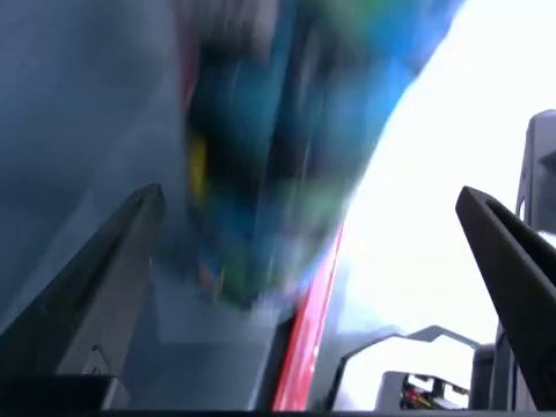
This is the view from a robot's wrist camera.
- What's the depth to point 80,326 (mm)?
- about 74 mm
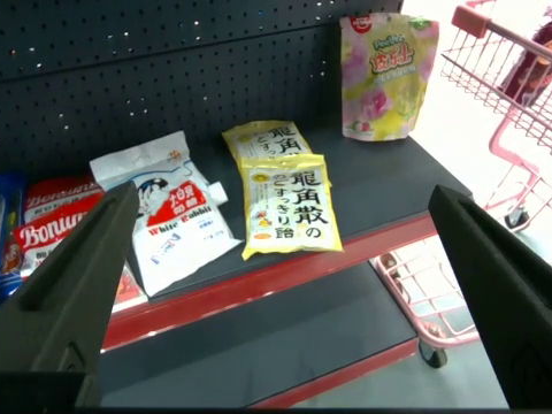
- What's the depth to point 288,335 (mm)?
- about 830 mm
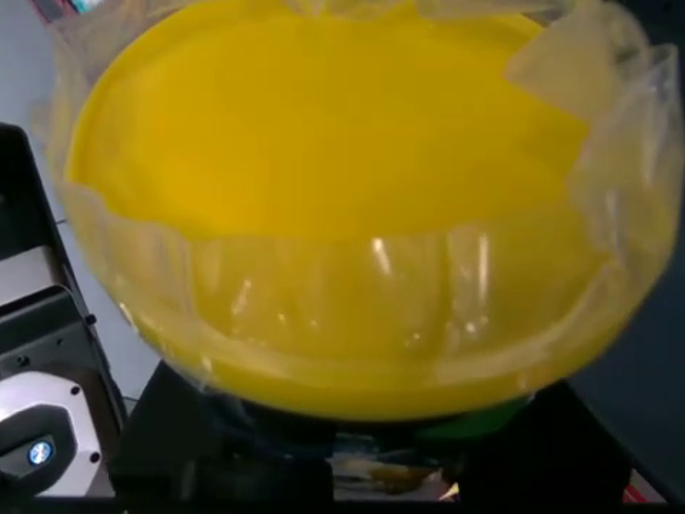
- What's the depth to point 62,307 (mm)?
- about 401 mm
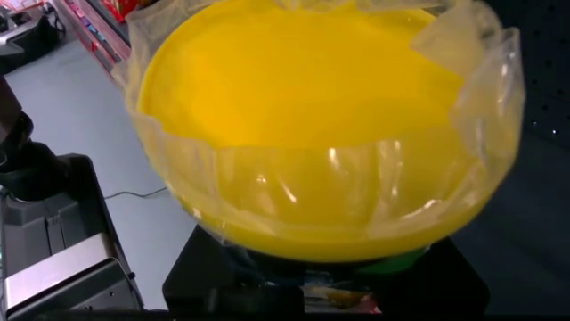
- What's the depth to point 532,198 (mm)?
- about 305 mm
